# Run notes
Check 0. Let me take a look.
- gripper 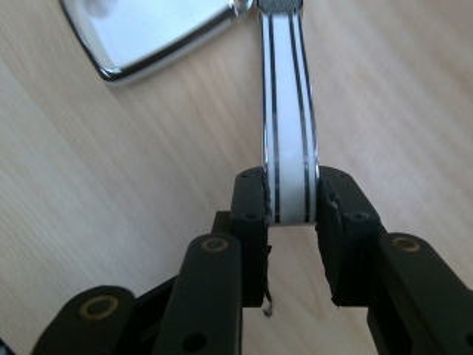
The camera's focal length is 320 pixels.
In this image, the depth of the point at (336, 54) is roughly 0.142 metres.
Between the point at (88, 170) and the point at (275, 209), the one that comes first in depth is the point at (275, 209).
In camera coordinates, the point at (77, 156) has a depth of 0.160 metres.
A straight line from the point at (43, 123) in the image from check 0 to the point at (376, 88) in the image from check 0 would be 0.155 metres long.
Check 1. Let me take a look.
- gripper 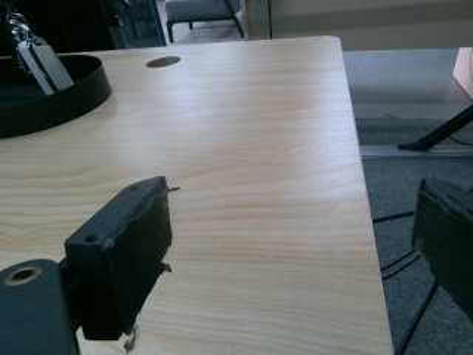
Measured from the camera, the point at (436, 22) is 1.215 metres away.
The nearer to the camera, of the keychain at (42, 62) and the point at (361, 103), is the keychain at (42, 62).
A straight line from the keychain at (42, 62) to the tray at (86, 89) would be 0.048 metres long.
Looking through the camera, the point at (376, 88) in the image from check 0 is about 0.143 metres away.
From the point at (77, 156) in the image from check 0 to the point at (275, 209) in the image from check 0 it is 0.108 metres.
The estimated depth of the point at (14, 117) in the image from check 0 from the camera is 0.157 metres.
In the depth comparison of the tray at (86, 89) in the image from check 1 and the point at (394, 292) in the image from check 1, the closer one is the tray at (86, 89) in the image from check 1.
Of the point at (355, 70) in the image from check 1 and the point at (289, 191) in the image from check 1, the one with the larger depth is the point at (355, 70) in the image from check 1.
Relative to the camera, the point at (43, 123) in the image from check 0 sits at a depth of 0.157 metres.
